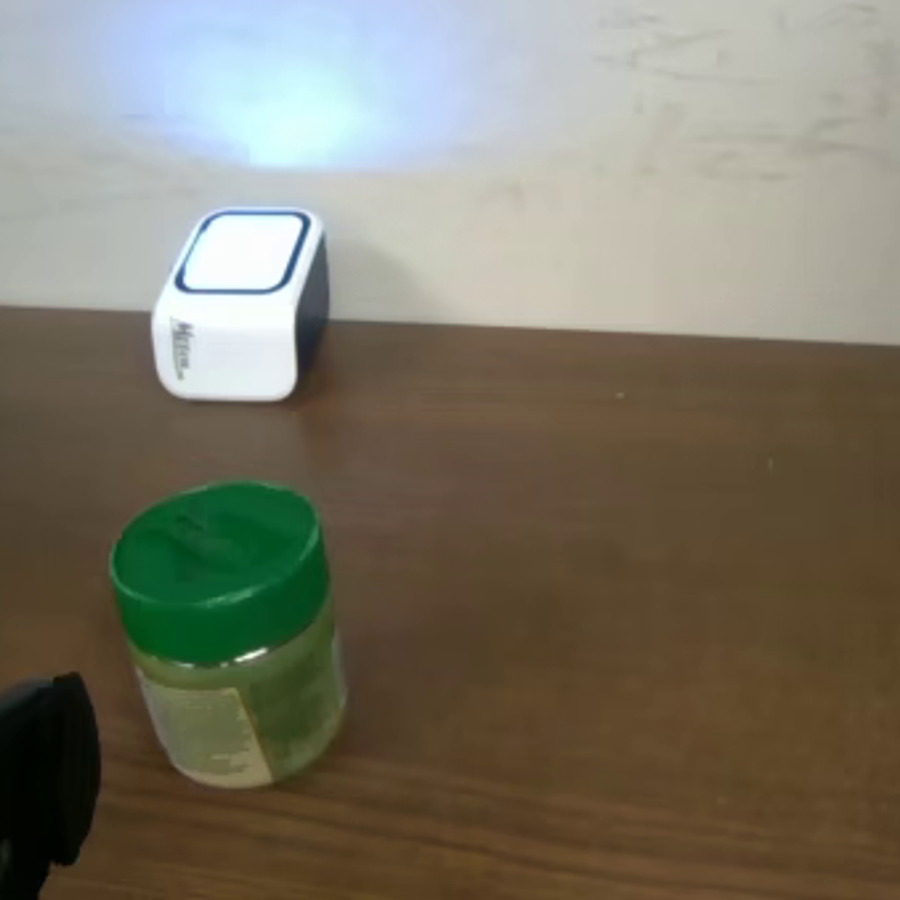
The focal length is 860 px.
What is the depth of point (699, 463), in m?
0.472
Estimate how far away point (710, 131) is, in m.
0.559
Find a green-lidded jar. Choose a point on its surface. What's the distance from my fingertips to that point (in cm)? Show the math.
Where the fingertips would meet: pixel (494, 735), depth: about 9.5 cm
Green-lidded jar: pixel (219, 558), depth: about 26.4 cm
Ahead = object depth - fingertip depth = 26.4 - 9.5 = 16.9 cm
Right of the fingertips: about -8.5 cm
Down from the fingertips: about 0.8 cm
Total distance = sqrt(ahead^2 + right^2 + down^2) = sqrt(16.9^2 + (-8.5)^2 + 0.8^2) = 18.9 cm
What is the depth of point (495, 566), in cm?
39.7
